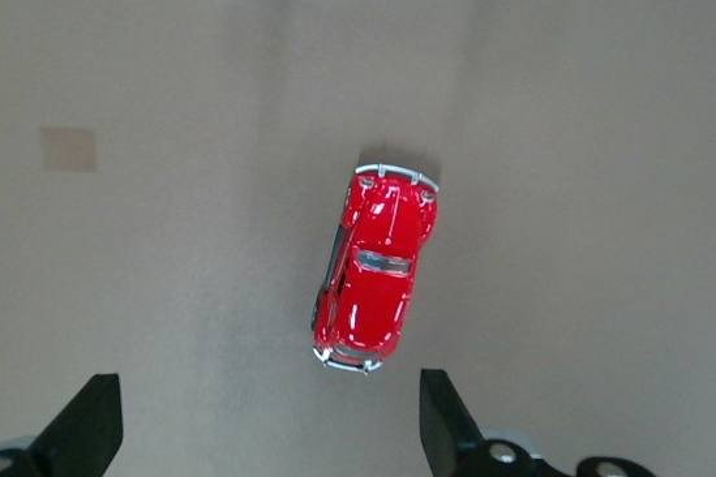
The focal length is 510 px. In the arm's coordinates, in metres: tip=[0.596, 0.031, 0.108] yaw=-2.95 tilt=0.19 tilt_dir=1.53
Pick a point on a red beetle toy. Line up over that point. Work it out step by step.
Red beetle toy: pixel (376, 270)
Going straight down, the gripper lands at: (295, 247)
Error right in the image ≈ 0.042 m
Error up in the image ≈ -0.001 m
Image right, in the arm's axes = (cos(yaw), sin(yaw)) = (cos(-2.95), sin(-2.95)) = (-0.982, -0.190)
Image up, in the arm's axes = (-sin(yaw), cos(yaw)) = (0.190, -0.982)
Move = error right × image right + error up × image up = 0.042 × (-0.982, -0.190) + (-0.001) × (0.190, -0.982) = (-0.041, -0.007) m
New position = tip + move = (0.596, 0.031) + (-0.041, -0.007) = (0.555, 0.024) m
Length of the move = √((-0.041)² + (-0.007)²) = 0.042 m
Already lined up (within 0.02 m)? 0.042 ≥ 0.02, so no
